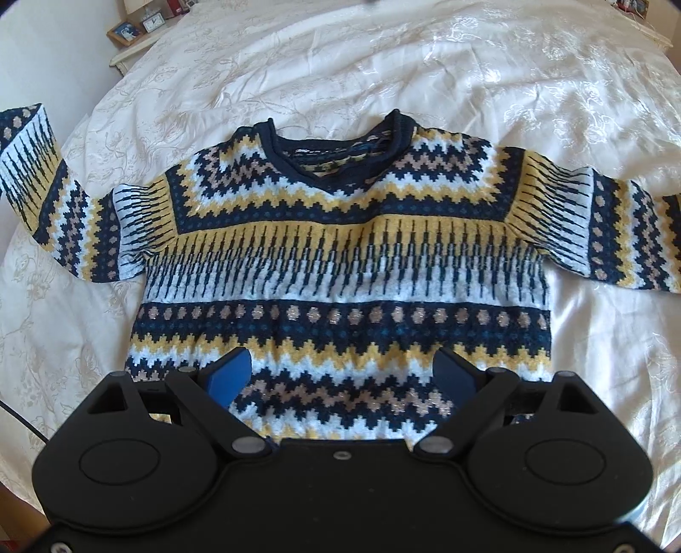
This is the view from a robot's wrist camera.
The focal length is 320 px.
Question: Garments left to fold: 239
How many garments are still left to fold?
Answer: There are 239 garments left to fold.

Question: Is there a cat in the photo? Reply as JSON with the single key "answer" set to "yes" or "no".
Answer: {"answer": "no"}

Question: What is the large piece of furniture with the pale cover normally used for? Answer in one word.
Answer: Sleeping

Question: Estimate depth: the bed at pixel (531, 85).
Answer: 32.6 cm

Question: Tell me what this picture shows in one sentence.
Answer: A patterned knit sweater in navy, white and mustard yellow is spread out on a bed with a pale cover, with a black gripper in the foreground.

